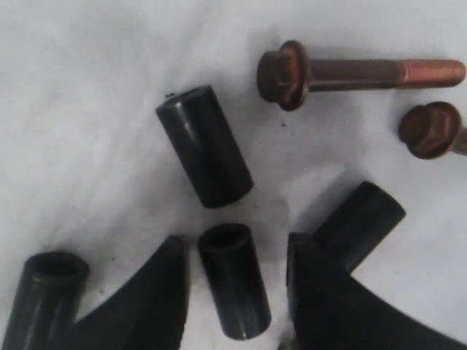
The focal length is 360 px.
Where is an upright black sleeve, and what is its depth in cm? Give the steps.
Pixel: (234, 281)
Edge pixels: (210, 287), (260, 275)
Span in the image = sqrt((260 - 210)^2 + (287 - 275)^2) = 51 px
Physical span ≈ 1.8 cm
Depth = focal length * physical span / span in the image = 360 * 1.8 / 51 = 12.7 cm
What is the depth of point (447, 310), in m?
0.17
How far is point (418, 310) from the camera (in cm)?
16.5
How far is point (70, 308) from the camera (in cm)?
11.0
